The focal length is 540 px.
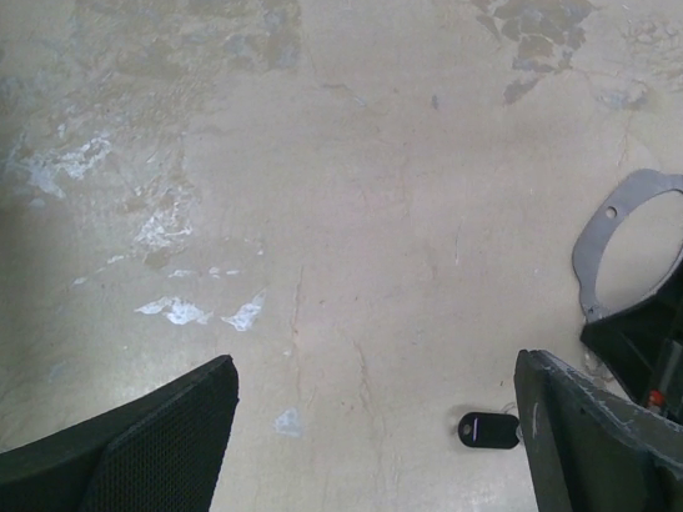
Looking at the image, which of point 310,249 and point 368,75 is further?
point 368,75

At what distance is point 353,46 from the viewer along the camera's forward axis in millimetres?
376

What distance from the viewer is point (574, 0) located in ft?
1.31

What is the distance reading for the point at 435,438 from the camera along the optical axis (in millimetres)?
331

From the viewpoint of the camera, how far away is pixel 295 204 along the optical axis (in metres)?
0.35

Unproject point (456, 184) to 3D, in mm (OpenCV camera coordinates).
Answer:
(79, -49, 363)

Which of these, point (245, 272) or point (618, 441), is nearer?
point (618, 441)

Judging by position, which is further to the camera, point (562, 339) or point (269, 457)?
point (562, 339)

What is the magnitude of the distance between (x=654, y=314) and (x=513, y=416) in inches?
4.40

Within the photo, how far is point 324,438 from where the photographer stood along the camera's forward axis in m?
0.33

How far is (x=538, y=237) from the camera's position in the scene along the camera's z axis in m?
0.36

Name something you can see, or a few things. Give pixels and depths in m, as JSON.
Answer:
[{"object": "black-headed key", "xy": [487, 430], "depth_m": 0.325}]

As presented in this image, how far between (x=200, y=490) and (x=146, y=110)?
28.7 cm

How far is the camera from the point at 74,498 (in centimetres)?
7.9

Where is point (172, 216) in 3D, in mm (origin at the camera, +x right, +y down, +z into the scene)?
(-101, -24, 345)

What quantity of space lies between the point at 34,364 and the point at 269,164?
0.581 feet

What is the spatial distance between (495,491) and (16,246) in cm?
32.3

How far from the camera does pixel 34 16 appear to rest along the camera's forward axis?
1.185 ft
